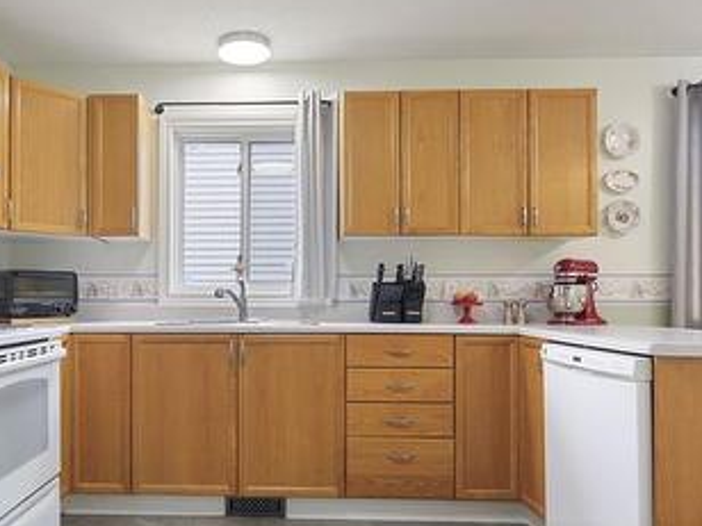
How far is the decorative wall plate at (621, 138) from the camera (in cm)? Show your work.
Edges: (599, 140), (640, 140)
Actual span ≈ 23.2 cm
Span in pixels = 640 - 599 = 41 px
Focal length ≈ 610 px
Distance from the camera = focal length × actual span / span in pixels = 610 × 23.2 / 41 = 345.2 cm
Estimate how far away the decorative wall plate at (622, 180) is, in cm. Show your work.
Edges: (600, 181), (639, 181)
Actual span ≈ 22.3 cm
Span in pixels = 639 - 600 = 39 px
Distance from the camera = focal length × actual span / span in pixels = 610 × 22.3 / 39 = 348.8 cm
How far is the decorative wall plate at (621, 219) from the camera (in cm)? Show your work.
Edges: (602, 217), (640, 217)
Actual span ≈ 21.7 cm
Span in pixels = 640 - 602 = 38 px
Distance from the camera = focal length × actual span / span in pixels = 610 × 21.7 / 38 = 348.3 cm
